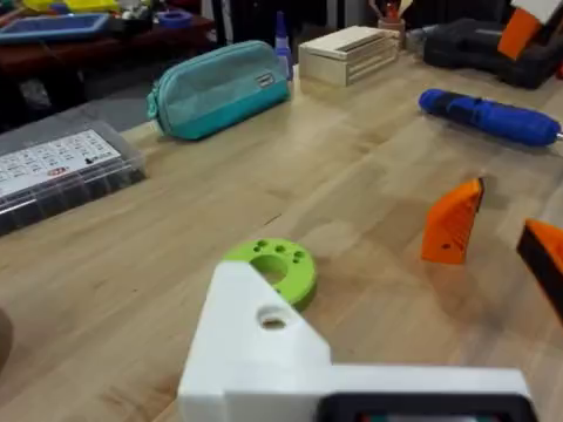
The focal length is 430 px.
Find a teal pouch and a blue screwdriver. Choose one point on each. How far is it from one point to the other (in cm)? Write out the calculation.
Teal pouch: at (228, 83), depth ≈ 64.0 cm
Blue screwdriver: at (509, 122), depth ≈ 59.0 cm
Offset across the image ≈ 40.6 cm
Depth offset = 64.0 - 59.0 = 5.0 cm
Straight-line distance = √(offset across the image² + depth offset²) = √(40.6² + 5.0²) = 40.9 cm
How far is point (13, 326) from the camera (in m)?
0.355
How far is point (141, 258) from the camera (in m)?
0.421
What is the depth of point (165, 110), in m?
0.574
